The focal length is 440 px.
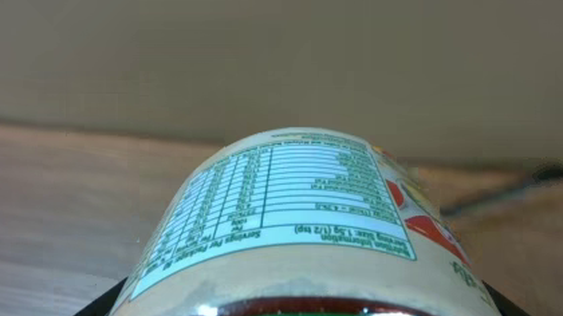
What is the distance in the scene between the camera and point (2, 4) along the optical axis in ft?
0.759

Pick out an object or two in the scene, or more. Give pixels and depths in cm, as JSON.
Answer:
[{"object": "jar", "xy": [299, 249], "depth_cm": 6.4}]

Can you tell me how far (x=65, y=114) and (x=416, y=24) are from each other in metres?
0.243

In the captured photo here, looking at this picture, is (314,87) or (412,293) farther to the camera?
(314,87)

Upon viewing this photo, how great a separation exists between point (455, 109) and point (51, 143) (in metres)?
0.267

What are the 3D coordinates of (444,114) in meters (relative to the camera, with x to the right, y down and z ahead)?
(0.085, -0.023, 0.220)

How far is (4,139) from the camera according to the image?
0.321 meters

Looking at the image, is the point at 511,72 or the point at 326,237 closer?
the point at 326,237

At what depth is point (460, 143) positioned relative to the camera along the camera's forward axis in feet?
0.774

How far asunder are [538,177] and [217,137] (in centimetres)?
19.4

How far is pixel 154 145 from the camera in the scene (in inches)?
11.64

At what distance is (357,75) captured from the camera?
212 mm

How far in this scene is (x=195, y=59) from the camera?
23.1 centimetres

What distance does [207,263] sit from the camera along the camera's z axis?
6.6 cm

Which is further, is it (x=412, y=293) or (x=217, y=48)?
(x=217, y=48)

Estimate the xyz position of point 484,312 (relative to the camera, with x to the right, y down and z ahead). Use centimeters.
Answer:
(3.1, 2.3, 6.5)

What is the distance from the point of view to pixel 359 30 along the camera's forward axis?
18.9 centimetres

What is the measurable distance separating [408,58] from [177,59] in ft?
0.395
